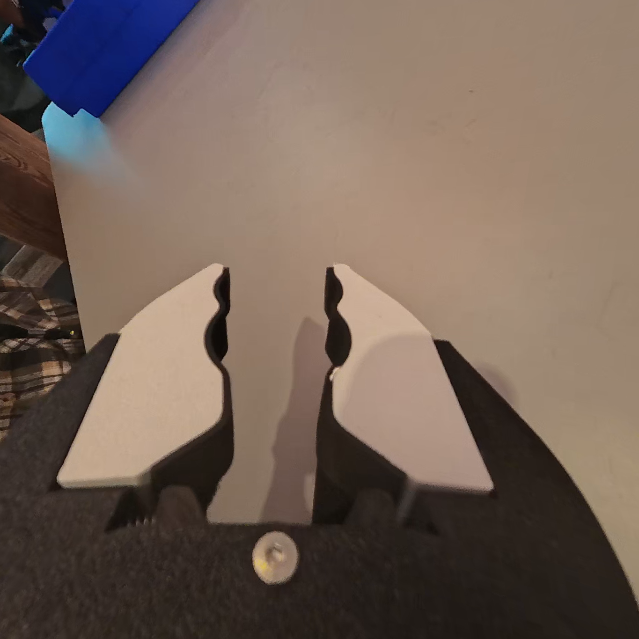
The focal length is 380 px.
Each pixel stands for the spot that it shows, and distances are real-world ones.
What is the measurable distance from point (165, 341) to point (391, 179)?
0.208 metres

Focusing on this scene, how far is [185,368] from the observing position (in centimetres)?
8.1

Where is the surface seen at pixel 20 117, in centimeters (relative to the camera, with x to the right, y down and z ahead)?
(-166.2, -112.9, 185.0)

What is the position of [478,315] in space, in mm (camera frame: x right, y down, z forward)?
(79, -4, 204)

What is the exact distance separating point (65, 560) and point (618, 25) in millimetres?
320

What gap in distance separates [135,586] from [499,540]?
1.99 inches

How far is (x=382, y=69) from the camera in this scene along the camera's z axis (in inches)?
11.06

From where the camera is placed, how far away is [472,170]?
0.227 m

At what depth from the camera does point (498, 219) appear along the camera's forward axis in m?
0.213

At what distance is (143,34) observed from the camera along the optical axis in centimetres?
44.2

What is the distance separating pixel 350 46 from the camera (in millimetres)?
303

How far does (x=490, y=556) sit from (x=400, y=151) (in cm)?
24.5

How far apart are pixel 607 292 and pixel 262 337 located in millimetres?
185

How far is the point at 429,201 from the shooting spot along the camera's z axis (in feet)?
0.767

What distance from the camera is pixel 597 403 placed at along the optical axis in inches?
6.88

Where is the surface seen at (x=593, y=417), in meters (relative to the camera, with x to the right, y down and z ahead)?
(0.112, 0.039, 0.174)

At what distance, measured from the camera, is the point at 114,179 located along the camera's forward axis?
0.417m

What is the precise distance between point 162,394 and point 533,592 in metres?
0.066
